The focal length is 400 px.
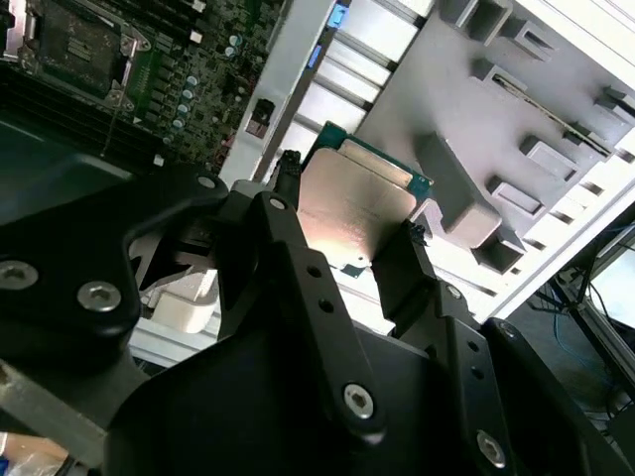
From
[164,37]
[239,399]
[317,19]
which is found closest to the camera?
[239,399]

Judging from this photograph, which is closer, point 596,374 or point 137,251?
point 137,251

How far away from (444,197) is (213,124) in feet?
0.682

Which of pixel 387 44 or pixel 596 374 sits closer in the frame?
pixel 387 44

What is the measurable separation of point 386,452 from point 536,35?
341mm

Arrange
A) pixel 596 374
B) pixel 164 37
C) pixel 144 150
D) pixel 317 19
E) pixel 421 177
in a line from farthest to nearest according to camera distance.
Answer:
pixel 596 374 > pixel 144 150 > pixel 164 37 > pixel 317 19 > pixel 421 177

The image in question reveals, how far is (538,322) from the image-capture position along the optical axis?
1.628m

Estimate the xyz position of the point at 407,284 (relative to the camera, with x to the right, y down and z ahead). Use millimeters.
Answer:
(31, 16, 132)

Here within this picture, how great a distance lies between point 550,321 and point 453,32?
1.650 meters

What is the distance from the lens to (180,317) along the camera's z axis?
0.276 metres

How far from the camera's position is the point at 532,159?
0.364 m

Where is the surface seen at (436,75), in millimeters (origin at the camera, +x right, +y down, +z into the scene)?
(104, -139, 338)

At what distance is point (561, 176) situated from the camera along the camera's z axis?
1.233 ft

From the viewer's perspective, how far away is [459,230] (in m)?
0.259

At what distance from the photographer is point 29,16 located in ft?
0.989

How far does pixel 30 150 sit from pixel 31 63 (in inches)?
2.81

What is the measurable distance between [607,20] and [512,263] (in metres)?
0.220

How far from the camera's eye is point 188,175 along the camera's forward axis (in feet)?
0.344

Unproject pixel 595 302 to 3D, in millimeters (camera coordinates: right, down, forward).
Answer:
(975, 233, 1355)

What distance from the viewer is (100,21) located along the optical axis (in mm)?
306

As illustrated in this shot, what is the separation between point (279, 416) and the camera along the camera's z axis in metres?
0.062

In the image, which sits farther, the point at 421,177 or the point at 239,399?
the point at 421,177
